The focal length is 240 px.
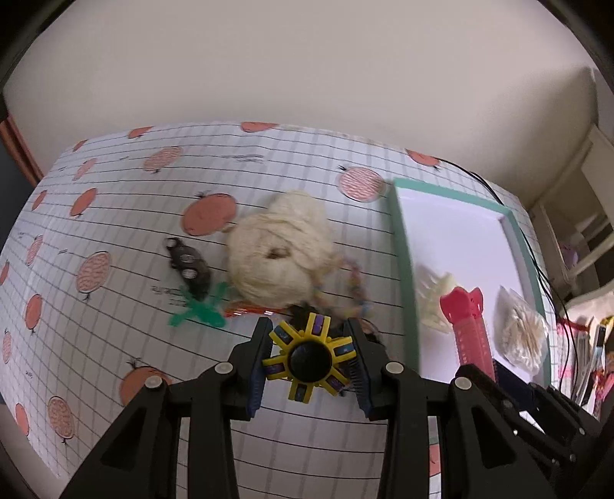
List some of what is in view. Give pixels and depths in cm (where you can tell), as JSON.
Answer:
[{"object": "beaded bracelet", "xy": [357, 284]}, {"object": "tray", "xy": [403, 268], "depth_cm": 22.5}, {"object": "black toy car", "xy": [190, 266], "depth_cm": 19.5}, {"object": "yellow fidget spinner", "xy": [308, 356], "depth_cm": 8.5}]

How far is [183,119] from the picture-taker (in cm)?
38.9

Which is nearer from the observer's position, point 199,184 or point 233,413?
point 233,413

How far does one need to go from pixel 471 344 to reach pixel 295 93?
437mm

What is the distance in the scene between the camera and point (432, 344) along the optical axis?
0.201 m

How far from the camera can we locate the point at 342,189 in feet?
0.952

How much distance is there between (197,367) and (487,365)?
0.763 ft

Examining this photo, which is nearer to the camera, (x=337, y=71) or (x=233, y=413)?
(x=233, y=413)

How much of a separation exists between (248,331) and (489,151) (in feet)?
1.708

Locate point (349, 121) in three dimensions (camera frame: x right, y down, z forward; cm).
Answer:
(8.0, -26.1, 37.2)

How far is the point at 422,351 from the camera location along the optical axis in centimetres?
19.8

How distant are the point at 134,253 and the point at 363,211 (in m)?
0.286

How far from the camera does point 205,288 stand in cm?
20.1

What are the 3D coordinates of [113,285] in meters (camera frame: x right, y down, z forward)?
(-0.228, 0.026, 0.211)

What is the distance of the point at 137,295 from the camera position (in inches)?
8.22

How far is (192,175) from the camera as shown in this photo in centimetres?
29.3

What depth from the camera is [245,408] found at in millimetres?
64
